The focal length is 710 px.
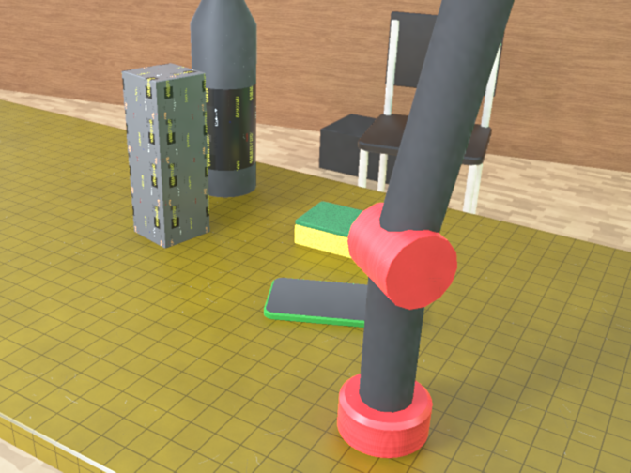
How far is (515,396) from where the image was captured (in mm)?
628

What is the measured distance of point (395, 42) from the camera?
267.6cm

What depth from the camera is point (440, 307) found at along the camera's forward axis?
2.493 feet

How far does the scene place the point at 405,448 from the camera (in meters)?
0.547

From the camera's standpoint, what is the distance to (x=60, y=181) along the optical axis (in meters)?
1.036

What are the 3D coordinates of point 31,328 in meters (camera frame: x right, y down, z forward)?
(-0.278, 0.090, 0.694)

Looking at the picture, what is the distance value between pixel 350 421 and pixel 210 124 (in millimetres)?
536

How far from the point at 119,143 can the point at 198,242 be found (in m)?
0.409

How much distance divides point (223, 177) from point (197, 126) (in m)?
0.170

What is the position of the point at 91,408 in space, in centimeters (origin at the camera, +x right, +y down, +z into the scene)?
(-18.7, 14.4, 59.1)

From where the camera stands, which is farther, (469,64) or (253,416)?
(253,416)

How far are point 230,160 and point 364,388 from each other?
0.512 metres

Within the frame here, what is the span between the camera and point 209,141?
38.36 inches

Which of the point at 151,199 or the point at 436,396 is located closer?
the point at 436,396

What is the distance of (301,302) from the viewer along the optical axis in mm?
742

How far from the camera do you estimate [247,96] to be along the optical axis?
96.0 centimetres

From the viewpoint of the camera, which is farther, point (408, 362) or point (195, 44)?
point (195, 44)

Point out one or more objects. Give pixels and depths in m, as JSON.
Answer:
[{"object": "box", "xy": [167, 152], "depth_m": 0.812}]
